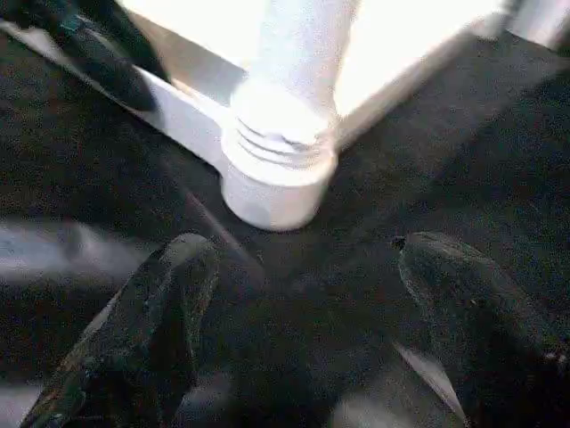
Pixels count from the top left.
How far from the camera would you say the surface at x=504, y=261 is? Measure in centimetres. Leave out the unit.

24.2

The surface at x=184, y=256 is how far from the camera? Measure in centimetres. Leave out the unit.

8.0

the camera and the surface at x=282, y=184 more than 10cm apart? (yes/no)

Yes

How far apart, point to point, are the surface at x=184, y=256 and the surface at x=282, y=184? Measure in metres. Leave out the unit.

0.116

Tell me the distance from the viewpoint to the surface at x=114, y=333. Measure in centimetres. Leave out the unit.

6.0

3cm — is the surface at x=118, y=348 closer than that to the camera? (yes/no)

No

